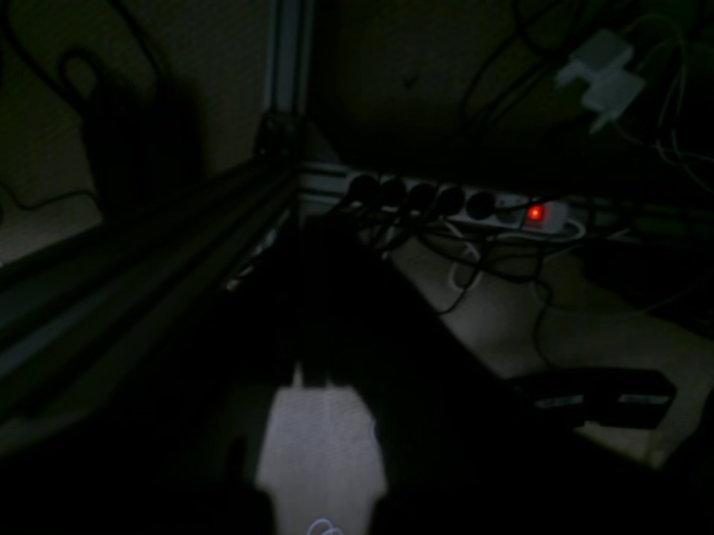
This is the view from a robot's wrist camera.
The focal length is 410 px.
Q: Estimate how far from the lens the spot at pixel <671, 340> is.
A: 36.7 centimetres
Q: Tell me the distance from the viewpoint to the power strip near <463, 204>.
A: 32.4 centimetres
Q: Please report the distance between the lens and the spot at pixel <500, 103>.
A: 31.7 centimetres
Q: depth from camera for the spot at pixel <566, 284>
A: 35.1 centimetres
Q: Distance of the spot at pixel <538, 201> from the lens?
A: 32.4 centimetres
Q: how far away is the spot at pixel <550, 266> from the power strip near <463, 204>
A: 9.1 centimetres
